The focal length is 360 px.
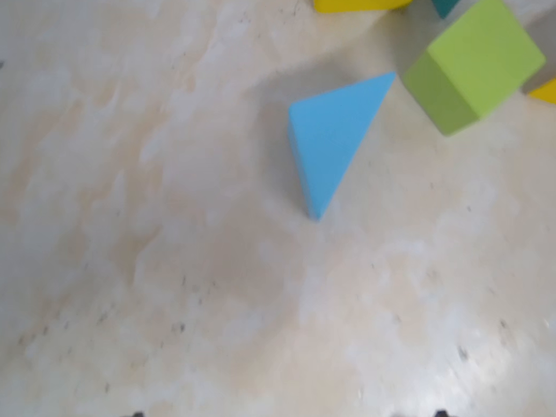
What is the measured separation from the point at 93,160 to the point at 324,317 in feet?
0.37

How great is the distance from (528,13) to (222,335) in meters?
0.17

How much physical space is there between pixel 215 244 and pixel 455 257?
98mm

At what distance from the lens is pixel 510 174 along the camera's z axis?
14.8cm

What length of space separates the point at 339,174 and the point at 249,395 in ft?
0.30

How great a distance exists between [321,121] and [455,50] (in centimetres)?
4.8

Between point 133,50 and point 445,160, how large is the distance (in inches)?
5.24

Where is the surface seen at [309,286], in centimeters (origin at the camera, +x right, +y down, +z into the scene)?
(1.3, 3.1, 14.7)

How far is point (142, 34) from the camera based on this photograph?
0.15 m

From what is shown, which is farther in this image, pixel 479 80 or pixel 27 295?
pixel 27 295

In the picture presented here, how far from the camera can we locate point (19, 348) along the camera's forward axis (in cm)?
14.7

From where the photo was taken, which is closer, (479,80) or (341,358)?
(479,80)

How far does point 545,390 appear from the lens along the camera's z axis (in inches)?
5.82

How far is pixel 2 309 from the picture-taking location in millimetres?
147

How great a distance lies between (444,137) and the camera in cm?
14.7

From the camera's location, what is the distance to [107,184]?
0.15 meters

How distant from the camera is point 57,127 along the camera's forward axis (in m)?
0.15

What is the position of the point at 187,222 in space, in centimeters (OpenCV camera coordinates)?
(-3.7, 0.6, 14.7)

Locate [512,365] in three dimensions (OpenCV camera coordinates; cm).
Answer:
(9.7, 6.1, 14.8)

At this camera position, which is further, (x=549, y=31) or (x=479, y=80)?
(x=549, y=31)

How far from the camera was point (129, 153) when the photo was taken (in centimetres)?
14.7
